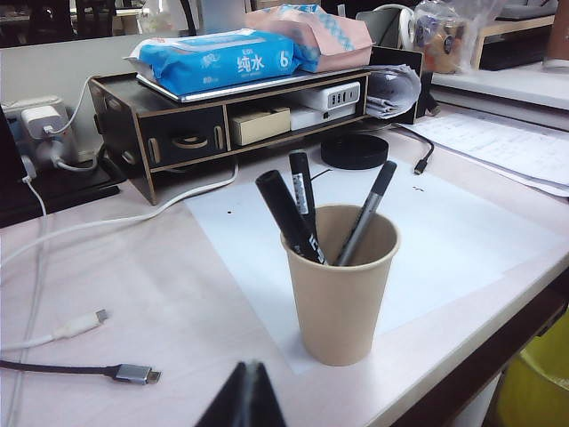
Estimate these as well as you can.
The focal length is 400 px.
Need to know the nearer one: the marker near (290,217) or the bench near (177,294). Weighing the marker near (290,217) against the bench near (177,294) for camera distance, the nearer is the marker.
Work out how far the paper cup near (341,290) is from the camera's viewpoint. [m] The paper cup near (341,290) appears at a camera distance of 0.234 m.
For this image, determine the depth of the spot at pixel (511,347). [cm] Along the camera's viewing axis, the spot at pixel (511,347) is 32.6 cm out.
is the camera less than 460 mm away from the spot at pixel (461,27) No.
